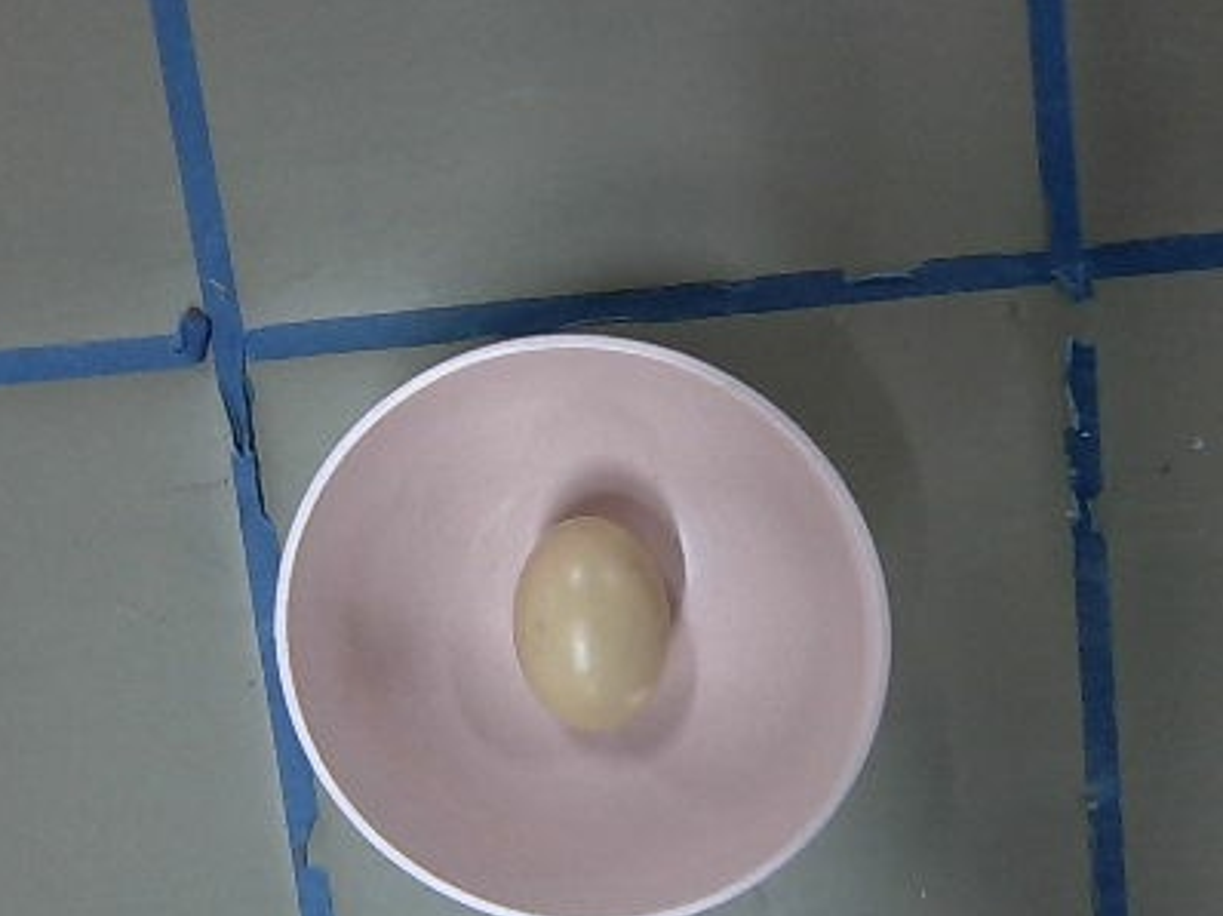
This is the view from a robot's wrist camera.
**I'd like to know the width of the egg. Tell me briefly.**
To grasp the egg, the gripper must open about 0.042 m.

